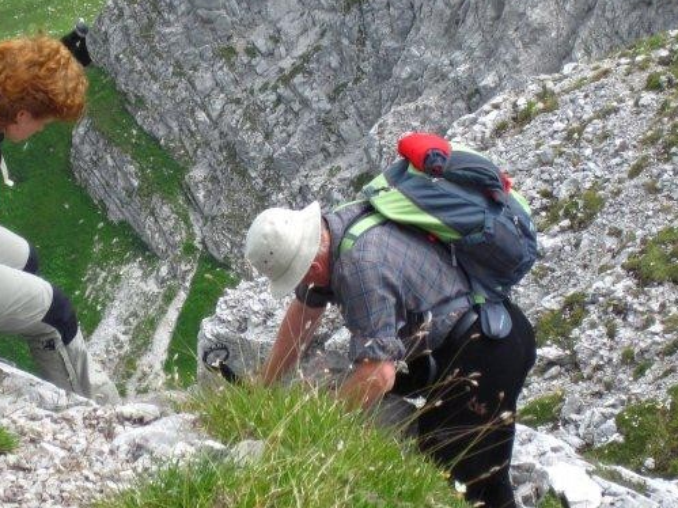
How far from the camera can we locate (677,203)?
25.1 m

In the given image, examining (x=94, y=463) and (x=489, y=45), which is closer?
(x=94, y=463)

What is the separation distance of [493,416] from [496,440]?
273 millimetres

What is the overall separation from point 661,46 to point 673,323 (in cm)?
1076

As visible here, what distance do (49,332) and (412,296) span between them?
4.52 metres

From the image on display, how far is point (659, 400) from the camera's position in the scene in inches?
779

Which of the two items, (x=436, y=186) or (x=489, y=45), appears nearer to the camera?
(x=436, y=186)

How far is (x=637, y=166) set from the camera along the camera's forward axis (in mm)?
26077

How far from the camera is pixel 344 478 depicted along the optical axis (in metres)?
6.34

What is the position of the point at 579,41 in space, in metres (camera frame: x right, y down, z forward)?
(16.30, -14.48, 72.46)

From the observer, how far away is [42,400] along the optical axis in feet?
29.4

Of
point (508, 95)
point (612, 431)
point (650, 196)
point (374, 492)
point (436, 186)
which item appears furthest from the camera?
point (508, 95)

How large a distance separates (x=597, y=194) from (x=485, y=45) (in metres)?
55.6

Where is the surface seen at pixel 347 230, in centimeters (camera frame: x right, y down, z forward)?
(5, -17, 737)

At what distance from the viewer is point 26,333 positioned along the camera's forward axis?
406 inches

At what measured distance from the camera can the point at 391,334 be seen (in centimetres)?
700

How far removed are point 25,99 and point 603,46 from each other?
223ft

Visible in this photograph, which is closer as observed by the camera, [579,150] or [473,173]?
[473,173]

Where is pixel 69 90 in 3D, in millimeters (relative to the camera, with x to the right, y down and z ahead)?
(-2173, -1323, 8339)

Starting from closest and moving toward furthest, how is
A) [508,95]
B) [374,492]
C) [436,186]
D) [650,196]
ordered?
[374,492]
[436,186]
[650,196]
[508,95]

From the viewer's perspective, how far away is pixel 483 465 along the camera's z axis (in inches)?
317

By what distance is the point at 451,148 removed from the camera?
8.07 metres

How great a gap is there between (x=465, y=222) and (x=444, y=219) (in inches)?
6.2
